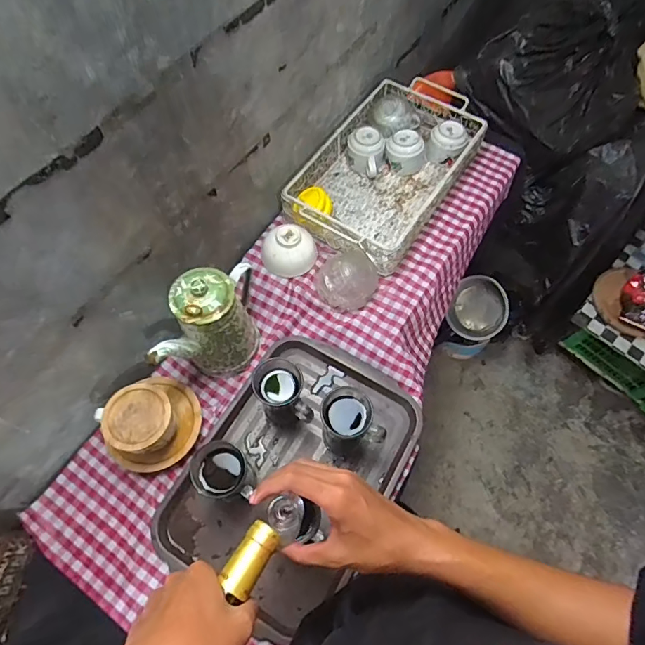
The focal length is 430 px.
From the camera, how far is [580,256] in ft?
3.642

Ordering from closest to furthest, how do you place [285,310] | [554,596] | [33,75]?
1. [554,596]
2. [33,75]
3. [285,310]

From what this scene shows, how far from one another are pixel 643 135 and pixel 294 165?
872 millimetres

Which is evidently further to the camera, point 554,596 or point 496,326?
point 496,326

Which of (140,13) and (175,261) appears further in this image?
(175,261)

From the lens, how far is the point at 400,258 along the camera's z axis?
33.73 inches

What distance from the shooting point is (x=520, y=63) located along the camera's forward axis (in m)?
0.905

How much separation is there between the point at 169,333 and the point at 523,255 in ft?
3.196

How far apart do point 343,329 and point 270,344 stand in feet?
0.456

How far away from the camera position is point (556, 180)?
1022mm

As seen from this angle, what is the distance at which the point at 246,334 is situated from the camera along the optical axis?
2.453 feet

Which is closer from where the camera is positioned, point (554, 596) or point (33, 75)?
point (554, 596)

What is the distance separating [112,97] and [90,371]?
1.328 feet

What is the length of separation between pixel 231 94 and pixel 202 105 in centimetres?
6.3

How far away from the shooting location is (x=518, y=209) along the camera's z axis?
113.3cm

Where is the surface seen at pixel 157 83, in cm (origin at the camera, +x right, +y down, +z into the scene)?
(-19.2, -27.8, 50.8)

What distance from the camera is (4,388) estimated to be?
0.544 m

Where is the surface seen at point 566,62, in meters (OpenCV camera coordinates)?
(0.524, -0.558, 0.934)

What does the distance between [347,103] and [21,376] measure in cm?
80.9

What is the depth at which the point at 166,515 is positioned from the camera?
69.4 cm

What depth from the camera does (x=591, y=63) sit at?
940 millimetres

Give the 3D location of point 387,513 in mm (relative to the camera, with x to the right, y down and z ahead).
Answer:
(56, 166, 376)

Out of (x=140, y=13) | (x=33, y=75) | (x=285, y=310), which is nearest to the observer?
(x=33, y=75)
